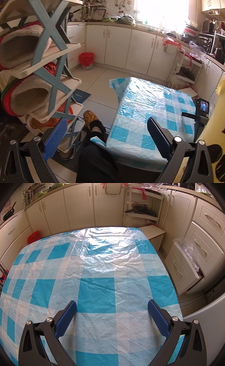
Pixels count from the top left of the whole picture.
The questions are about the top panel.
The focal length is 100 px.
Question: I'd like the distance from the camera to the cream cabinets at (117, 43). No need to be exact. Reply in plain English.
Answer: That's 138 centimetres.

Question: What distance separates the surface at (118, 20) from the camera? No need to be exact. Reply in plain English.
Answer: Looks like 120 centimetres.

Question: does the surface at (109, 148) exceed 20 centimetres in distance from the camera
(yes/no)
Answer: Yes

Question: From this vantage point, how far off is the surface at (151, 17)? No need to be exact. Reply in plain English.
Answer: Around 137 centimetres.

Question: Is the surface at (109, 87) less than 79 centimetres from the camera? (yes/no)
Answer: No

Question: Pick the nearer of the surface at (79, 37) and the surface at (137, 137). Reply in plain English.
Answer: The surface at (137, 137).

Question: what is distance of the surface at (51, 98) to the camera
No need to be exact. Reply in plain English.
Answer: It's 25 centimetres away.

